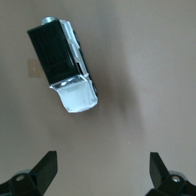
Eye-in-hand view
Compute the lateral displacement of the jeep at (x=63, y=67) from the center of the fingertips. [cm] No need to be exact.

left by 5

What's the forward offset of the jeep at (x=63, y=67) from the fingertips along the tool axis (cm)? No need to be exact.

5

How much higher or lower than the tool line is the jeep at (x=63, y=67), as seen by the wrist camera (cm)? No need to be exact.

up by 9

